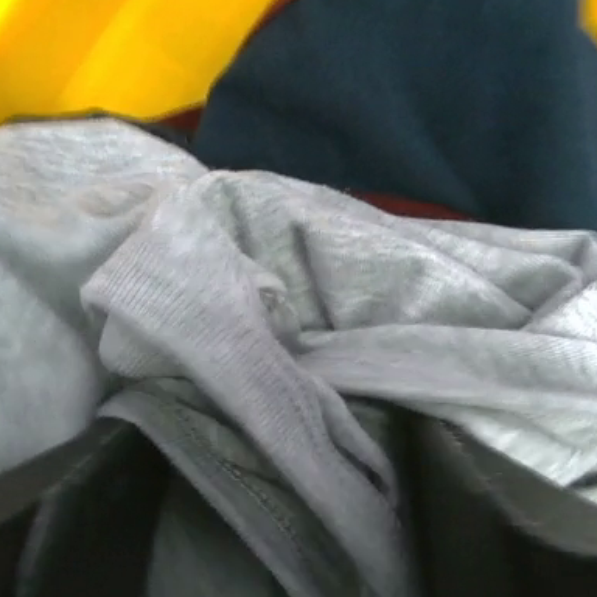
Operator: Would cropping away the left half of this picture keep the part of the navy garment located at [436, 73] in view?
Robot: yes
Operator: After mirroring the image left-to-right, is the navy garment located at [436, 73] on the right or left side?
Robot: left
